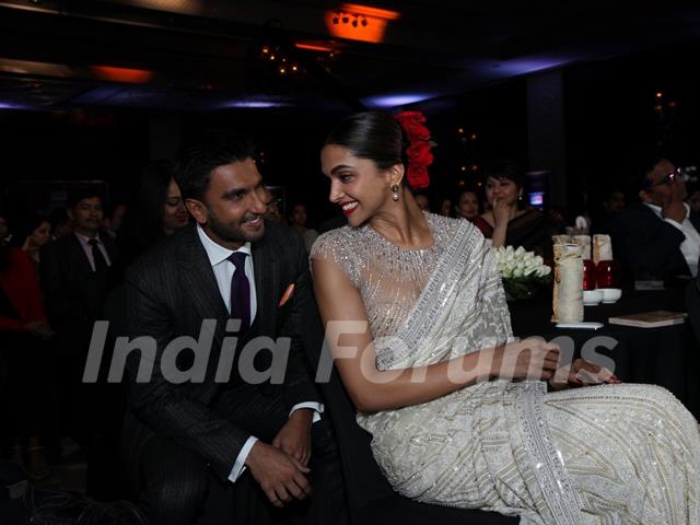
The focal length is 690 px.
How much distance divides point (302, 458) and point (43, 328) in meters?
2.79

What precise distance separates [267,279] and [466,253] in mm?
745

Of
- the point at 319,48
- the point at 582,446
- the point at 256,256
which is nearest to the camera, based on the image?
the point at 582,446

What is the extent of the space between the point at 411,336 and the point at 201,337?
2.58ft

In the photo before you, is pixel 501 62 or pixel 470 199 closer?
pixel 470 199

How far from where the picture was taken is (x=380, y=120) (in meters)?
1.99

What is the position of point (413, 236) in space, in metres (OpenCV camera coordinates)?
(0.19, -0.08, 2.06)

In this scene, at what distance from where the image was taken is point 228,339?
2.31 m

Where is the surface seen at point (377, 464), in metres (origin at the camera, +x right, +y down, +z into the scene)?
(0.08, 0.56, 1.89)

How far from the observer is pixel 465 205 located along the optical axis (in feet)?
26.9

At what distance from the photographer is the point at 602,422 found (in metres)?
1.59

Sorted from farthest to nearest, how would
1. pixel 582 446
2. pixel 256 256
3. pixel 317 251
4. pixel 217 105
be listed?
pixel 217 105, pixel 256 256, pixel 317 251, pixel 582 446

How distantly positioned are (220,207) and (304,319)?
0.62 meters

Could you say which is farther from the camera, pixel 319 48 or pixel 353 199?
pixel 319 48

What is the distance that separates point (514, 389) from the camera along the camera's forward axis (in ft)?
5.95

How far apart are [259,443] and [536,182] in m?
11.2

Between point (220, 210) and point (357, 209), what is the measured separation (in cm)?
60

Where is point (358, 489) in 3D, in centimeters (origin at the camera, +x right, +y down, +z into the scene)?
(2, 61, 185)

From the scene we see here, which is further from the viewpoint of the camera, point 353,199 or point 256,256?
point 256,256

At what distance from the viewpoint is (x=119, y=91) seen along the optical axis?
42.4ft

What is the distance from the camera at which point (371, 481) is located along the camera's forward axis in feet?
6.14

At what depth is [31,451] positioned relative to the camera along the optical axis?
4258mm

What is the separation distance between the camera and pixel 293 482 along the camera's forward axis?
6.68 ft
